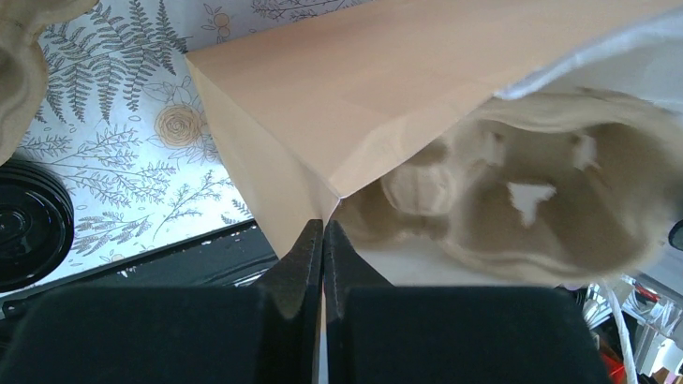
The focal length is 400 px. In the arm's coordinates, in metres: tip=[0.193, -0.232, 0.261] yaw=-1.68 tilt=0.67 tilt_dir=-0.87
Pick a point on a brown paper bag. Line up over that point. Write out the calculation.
Brown paper bag: at (336, 91)
Spot straight below the gripper: (192, 92)
Offset right in the picture ≈ 0.033 m
Offset up in the picture ≈ 0.036 m
Picture right, in the arm's axes = (cos(yaw), sin(yaw)) = (cos(-1.68), sin(-1.68)) = (-0.109, -0.994)
Picture up, in the arm's axes = (-sin(yaw), cos(yaw)) = (0.994, -0.109)
Move = offset right × picture right + offset up × picture up = 0.033 × (-0.109, -0.994) + 0.036 × (0.994, -0.109) = (0.032, -0.037) m
Target = tip + move = (0.193, -0.232) + (0.032, -0.037) = (0.225, -0.269) m
Length of the move = √(0.032² + (-0.037)²) = 0.049 m
Lined up before moving (within 0.02 m)? 0.049 ≥ 0.02, so no
